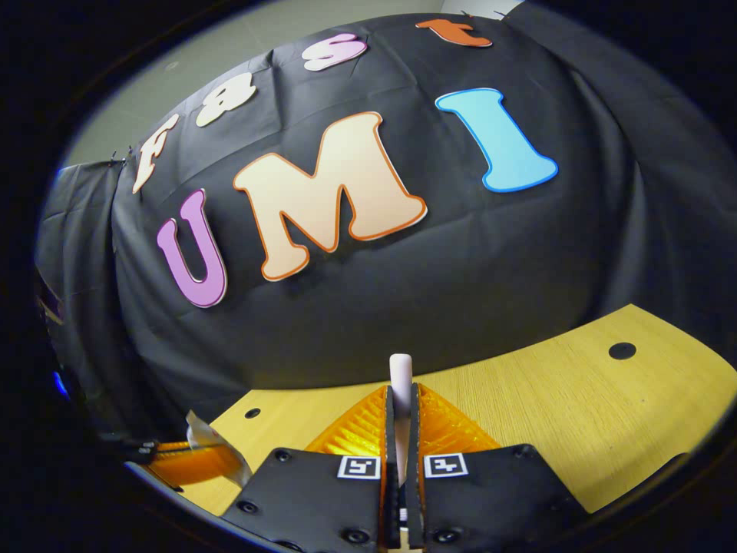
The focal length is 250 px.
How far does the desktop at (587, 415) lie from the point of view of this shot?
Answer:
Approximately 167 mm
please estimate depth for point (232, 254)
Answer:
Approximately 492 mm
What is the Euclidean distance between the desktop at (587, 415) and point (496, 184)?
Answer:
Approximately 441 mm
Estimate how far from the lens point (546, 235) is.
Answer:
Approximately 355 mm
